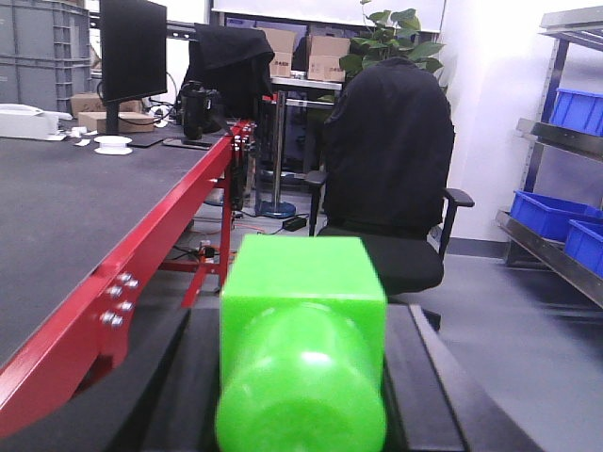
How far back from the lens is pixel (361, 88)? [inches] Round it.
81 inches from the camera.
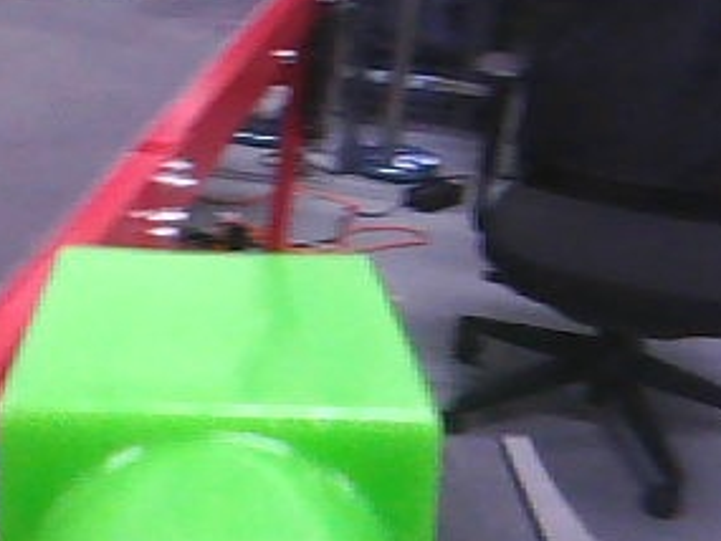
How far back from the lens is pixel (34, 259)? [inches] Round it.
34 inches from the camera.
